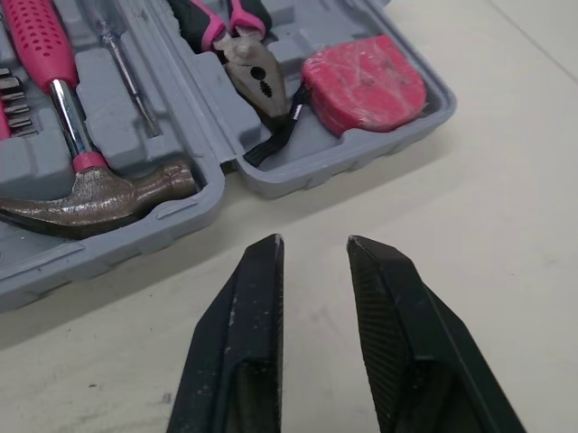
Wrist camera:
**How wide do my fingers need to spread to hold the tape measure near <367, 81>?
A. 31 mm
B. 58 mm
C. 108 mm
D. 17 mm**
B

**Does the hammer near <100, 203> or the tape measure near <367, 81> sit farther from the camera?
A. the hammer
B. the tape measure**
B

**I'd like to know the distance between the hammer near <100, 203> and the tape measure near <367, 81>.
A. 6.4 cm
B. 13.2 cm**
B

